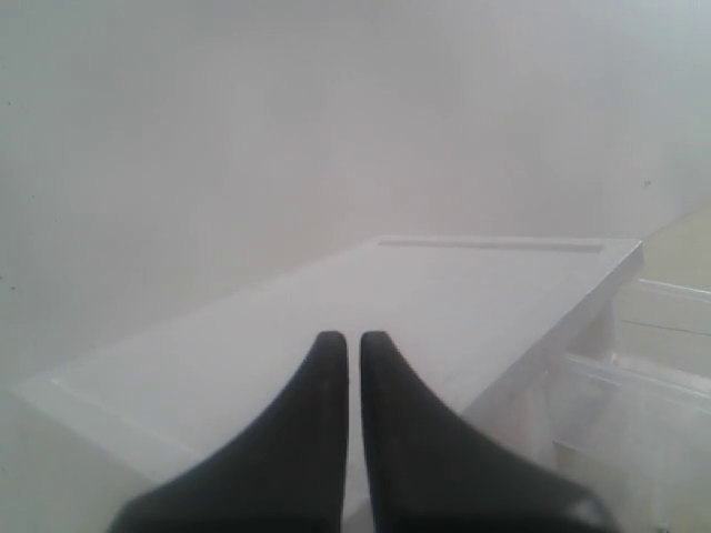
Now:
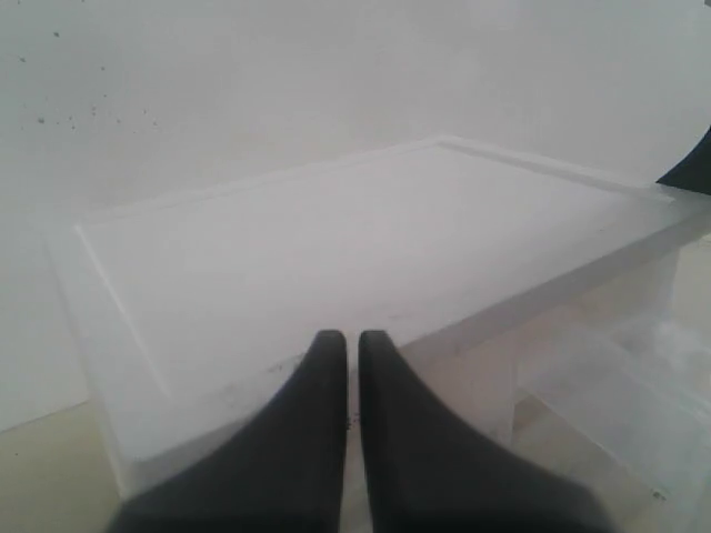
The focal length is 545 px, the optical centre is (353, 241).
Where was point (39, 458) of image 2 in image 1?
out of view
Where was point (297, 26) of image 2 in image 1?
[148, 159]
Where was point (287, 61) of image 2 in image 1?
[141, 194]
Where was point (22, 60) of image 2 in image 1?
out of view
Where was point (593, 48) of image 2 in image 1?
[455, 150]
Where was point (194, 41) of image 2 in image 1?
[31, 185]
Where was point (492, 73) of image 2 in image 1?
[363, 183]
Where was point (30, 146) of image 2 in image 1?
out of view
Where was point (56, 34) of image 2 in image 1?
out of view
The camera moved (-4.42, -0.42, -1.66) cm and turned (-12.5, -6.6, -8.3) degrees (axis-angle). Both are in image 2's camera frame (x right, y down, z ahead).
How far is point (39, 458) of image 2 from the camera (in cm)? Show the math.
In image 1: out of view, so can't triangulate
Depth: about 43.9 cm
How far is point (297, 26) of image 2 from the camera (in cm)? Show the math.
In image 1: (148, 159)
Lens distortion: small
Corrected for the turn = (148, 159) rotated by (12.5, 6.6, 8.3) degrees = (229, 11)
Shift in x = 229 - 297 = -68 px
Pixels from centre = 229 - 353 = -124 px
Depth = (focal length * move right - pixels from centre * move ahead) / shift = (545 * (-4.42) - (-124) * (-1.66)) / (-68) = (-2408.9 - 205.84) / (-68) = -2614.74 / (-68) = 38.5 cm
